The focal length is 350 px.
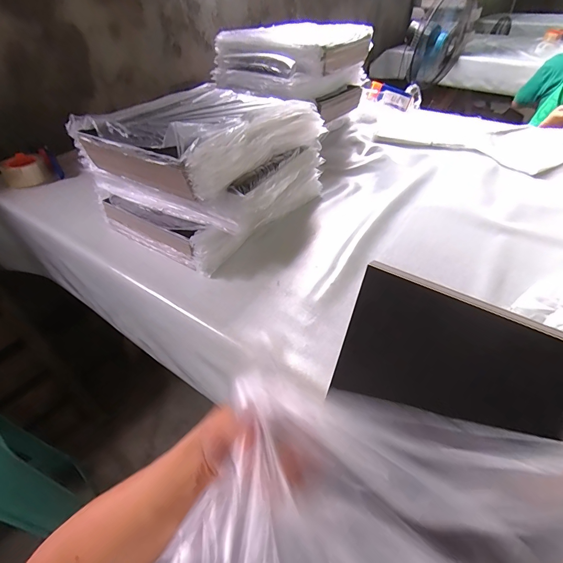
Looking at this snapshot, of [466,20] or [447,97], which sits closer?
[466,20]

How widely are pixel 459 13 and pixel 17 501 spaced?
238.6 cm

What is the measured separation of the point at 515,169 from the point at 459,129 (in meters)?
0.24

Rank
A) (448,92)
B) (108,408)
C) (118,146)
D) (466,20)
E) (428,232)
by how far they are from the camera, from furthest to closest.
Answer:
(448,92) → (466,20) → (108,408) → (428,232) → (118,146)

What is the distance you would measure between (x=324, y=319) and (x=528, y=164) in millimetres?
770

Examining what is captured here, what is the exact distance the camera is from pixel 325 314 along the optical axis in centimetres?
54.7

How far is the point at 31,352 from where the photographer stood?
3.502 feet

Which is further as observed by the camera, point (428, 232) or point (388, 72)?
point (388, 72)

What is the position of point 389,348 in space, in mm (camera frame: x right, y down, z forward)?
(124, 77, 401)

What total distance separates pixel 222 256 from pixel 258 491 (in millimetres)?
489

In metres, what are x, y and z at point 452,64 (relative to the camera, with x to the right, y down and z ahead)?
(0.926, -1.176, 1.886)

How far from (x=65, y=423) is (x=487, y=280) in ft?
4.14

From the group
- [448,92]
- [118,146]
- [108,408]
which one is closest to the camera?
[118,146]

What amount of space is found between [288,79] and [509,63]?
67.69 inches

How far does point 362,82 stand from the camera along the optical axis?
1.15 m

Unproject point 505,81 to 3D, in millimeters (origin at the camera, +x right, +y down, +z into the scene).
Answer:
(1269, -1132, 1973)

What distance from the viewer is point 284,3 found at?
1.56 m

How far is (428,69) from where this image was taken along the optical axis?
1781mm

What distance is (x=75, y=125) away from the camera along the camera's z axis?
59.7cm

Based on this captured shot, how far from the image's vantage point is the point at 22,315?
1.04 metres

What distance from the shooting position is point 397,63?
7.193 feet

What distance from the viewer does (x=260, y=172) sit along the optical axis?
2.026 feet

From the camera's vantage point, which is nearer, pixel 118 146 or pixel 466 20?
pixel 118 146
